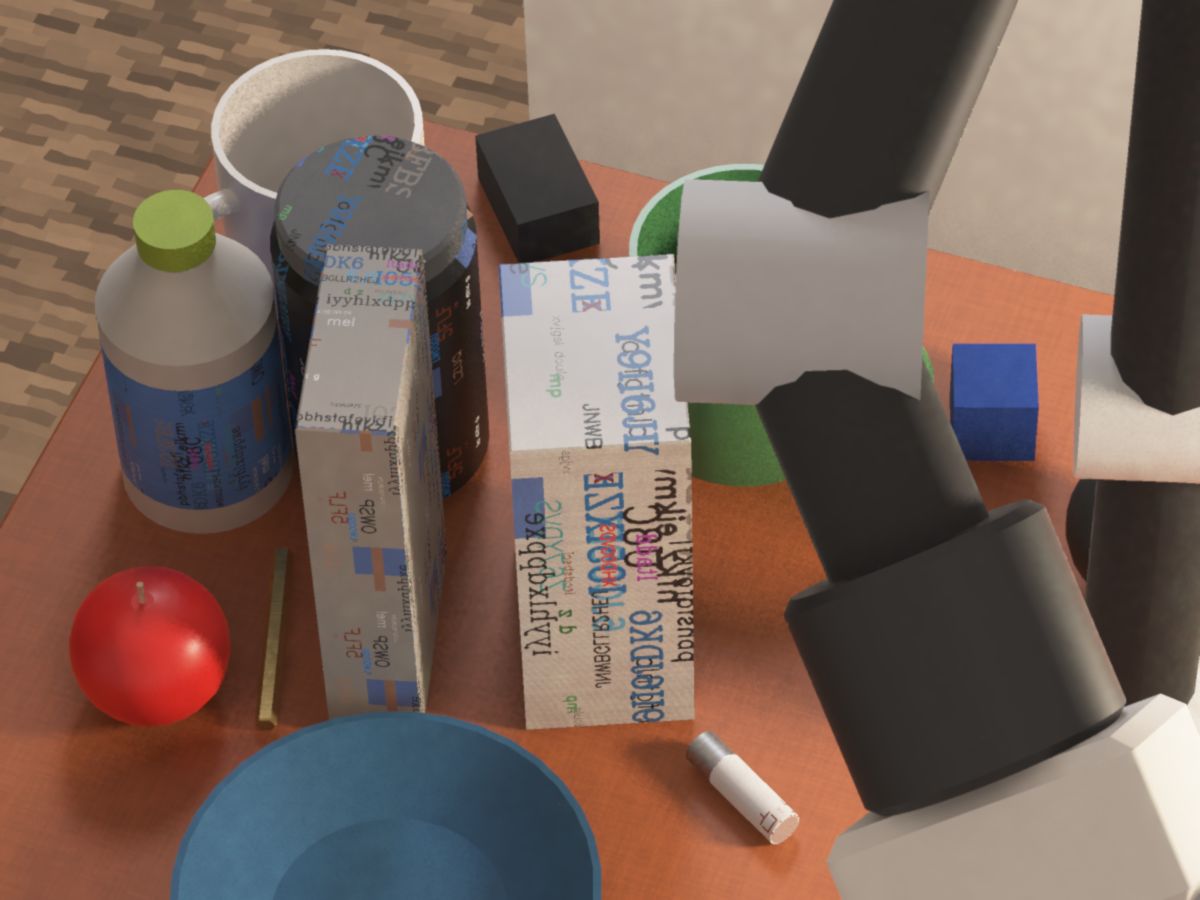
If I'm looking through this camera, how far away is the battery at column 742, row 787? -> Approx. 1.69 m
Depth of the box at column 372, row 480 from the viewer? -> Approx. 1.61 m
how much further back is point column 230, row 13 compared to the block at column 537, row 189 -> Approx. 1.16 m
Is it point column 372, row 779 or point column 924, row 430 that's farther from the camera? -> Point column 372, row 779
how far the block at column 537, row 189 from the box at column 372, row 480 -> Approx. 0.29 m
Quick one: depth of point column 781, row 883? -> Approx. 1.68 m
